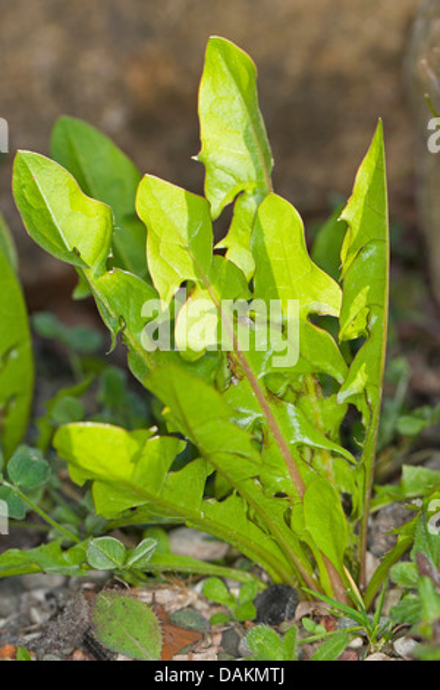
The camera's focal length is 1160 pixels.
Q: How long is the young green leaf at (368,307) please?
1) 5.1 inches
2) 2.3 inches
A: 1)
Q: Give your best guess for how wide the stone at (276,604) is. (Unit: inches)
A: 0.6 inches
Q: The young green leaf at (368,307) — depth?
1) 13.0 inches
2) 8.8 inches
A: 1)
